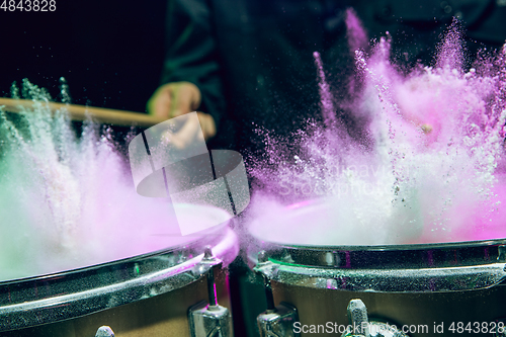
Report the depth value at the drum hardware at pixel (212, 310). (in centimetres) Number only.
40.3
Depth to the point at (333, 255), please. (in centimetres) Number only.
35.7
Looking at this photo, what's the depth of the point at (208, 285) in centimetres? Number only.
41.0
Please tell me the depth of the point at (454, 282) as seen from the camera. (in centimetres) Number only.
33.2
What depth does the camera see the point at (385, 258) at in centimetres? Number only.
34.4
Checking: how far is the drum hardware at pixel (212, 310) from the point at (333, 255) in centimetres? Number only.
12.6
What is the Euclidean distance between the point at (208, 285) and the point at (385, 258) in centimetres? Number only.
16.2
